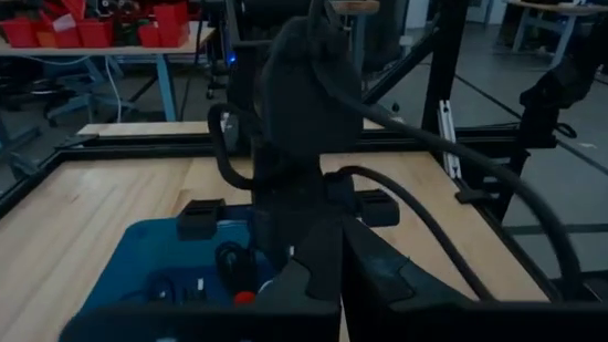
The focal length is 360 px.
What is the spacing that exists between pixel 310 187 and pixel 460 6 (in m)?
0.54

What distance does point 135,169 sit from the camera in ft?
2.19

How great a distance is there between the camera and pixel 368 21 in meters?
2.62

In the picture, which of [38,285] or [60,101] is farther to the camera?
[60,101]

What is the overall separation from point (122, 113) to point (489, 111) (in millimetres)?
3330

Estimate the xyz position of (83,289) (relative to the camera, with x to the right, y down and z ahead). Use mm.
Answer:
(-258, 138, 419)

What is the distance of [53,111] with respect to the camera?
10.283 ft

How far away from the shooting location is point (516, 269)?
45.2 centimetres

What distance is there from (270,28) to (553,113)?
72.1cm

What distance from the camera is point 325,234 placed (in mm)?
90

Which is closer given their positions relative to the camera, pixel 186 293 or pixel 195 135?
pixel 186 293

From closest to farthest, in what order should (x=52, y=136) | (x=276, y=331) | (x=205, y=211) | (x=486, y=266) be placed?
(x=276, y=331), (x=205, y=211), (x=486, y=266), (x=52, y=136)

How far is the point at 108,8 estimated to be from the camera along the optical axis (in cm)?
202.4

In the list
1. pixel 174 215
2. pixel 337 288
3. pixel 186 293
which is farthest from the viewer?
pixel 174 215

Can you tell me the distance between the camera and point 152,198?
58.4 cm

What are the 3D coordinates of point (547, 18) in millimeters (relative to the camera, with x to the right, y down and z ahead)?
(3496, -2188, 5028)

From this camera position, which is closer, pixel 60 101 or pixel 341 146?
pixel 341 146

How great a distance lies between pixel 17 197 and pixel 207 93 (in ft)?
10.43

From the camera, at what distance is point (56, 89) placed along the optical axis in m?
3.21

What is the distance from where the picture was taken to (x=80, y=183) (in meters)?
0.62

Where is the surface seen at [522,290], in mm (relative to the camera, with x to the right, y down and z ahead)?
(263, 144, 422)

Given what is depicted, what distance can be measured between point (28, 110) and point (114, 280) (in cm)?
380.8

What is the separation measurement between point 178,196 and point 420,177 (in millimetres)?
426
